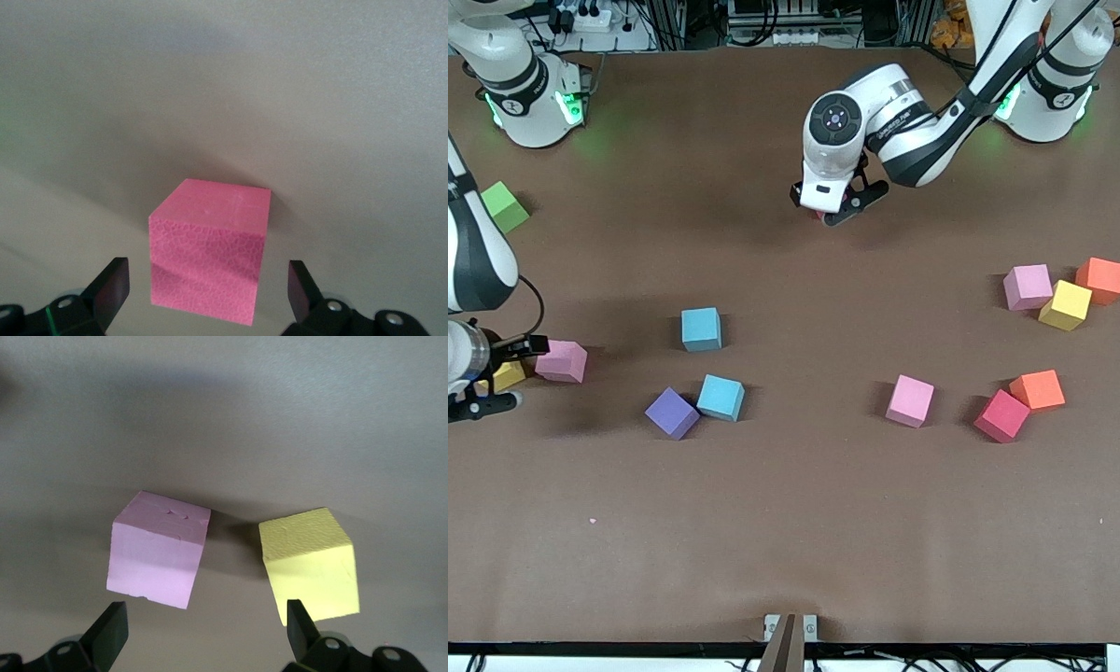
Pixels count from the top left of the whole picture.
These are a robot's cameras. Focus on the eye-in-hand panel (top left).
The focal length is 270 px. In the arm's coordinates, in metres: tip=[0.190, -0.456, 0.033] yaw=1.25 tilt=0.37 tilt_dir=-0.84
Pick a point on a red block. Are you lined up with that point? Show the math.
Red block: pixel (209, 256)
Spot straight below the gripper: (209, 273)
Error right in the image ≈ 0.007 m
Error up in the image ≈ 0.030 m
Image right, in the arm's axes = (cos(yaw), sin(yaw)) = (cos(1.25), sin(1.25)) = (0.315, 0.949)
Image up, in the arm's axes = (-sin(yaw), cos(yaw)) = (-0.949, 0.315)
Move = error right · image right + error up · image up = 0.007 · (0.315, 0.949) + 0.030 · (-0.949, 0.315) = (-0.026, 0.016) m
New position = tip + move = (0.190, -0.456) + (-0.026, 0.016) = (0.164, -0.440) m
Length of the move = √((-0.026)² + 0.016²) = 0.031 m
Lined up (within 0.02 m)? 0.031 ≥ 0.02, so no
